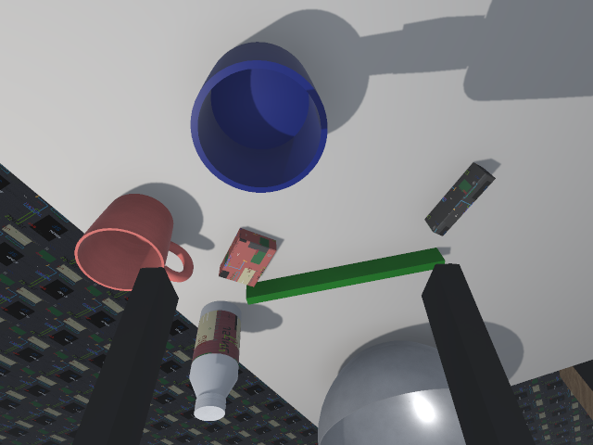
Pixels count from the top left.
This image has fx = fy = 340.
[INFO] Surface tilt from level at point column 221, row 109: 0 degrees
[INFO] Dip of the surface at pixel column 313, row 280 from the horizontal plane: 89 degrees
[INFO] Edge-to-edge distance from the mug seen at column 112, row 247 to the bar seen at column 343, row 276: 76mm
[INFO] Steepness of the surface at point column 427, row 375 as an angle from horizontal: 81 degrees
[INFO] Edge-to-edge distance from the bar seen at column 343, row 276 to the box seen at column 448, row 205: 37mm
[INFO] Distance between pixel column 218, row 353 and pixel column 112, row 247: 154mm
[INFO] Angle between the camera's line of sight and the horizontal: 54 degrees
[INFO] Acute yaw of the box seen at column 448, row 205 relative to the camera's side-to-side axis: 63 degrees
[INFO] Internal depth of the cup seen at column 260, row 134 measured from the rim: 68mm
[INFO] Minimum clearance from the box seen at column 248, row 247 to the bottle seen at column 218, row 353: 53mm
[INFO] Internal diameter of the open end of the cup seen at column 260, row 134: 81mm
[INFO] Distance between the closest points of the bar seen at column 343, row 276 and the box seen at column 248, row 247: 11mm
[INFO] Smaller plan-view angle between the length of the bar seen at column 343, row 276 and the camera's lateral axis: 10 degrees
